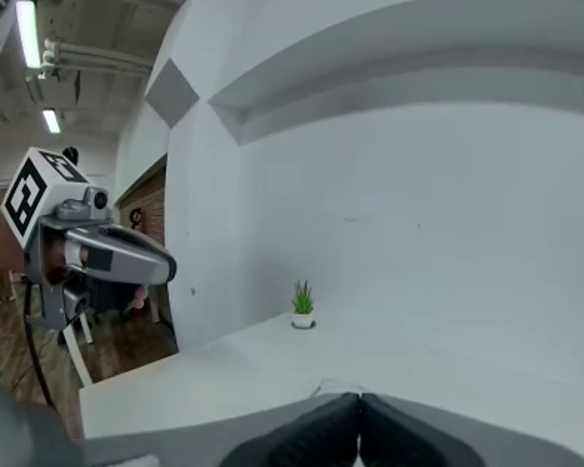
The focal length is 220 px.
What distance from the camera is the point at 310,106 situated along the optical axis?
2.275ft

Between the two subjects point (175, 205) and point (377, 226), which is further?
point (175, 205)

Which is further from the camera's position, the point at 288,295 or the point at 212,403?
the point at 288,295

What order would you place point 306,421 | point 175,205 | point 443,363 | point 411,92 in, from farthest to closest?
point 175,205 > point 411,92 > point 443,363 > point 306,421

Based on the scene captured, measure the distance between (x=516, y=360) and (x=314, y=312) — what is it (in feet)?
1.837

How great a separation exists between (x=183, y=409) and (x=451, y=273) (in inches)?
21.93

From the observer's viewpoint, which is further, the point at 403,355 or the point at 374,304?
the point at 374,304

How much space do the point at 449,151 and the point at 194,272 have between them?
0.932 m

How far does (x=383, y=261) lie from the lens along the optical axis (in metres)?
0.506

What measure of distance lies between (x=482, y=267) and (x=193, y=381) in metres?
0.599

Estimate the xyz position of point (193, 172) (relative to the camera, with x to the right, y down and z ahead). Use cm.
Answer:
(-37.7, -23.5, 88.0)

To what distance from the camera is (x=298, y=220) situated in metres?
0.720

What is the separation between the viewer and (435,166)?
1.384 ft

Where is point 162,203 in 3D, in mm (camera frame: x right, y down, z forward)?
(-1078, -271, 1880)

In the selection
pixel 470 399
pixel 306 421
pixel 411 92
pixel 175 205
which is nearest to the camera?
pixel 306 421

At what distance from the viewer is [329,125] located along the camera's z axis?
2.088 ft

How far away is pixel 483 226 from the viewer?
342 mm

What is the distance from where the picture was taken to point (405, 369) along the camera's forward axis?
1.115ft

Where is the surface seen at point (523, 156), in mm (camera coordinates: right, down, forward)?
(423, -182, 286)

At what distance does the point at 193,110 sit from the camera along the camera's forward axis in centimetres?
89.5

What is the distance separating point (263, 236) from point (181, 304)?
1.770 ft

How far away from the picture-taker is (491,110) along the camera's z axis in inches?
13.04

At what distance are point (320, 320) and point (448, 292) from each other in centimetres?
35.4
